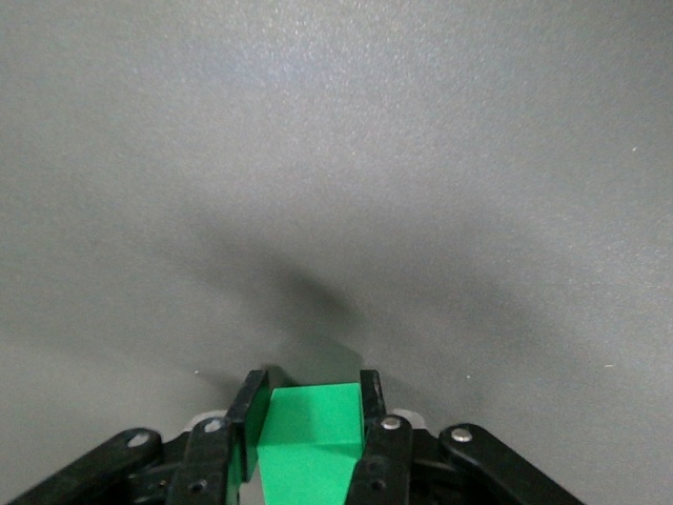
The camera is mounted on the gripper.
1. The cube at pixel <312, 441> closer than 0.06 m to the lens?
Nope
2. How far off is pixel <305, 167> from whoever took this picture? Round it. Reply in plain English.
Close to 0.14 m.
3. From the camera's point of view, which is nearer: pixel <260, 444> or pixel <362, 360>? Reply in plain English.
Pixel <260, 444> is closer.
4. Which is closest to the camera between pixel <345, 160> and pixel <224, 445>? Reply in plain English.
Pretty sure it's pixel <224, 445>.
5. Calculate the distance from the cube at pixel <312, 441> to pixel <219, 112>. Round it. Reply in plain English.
approx 0.11 m
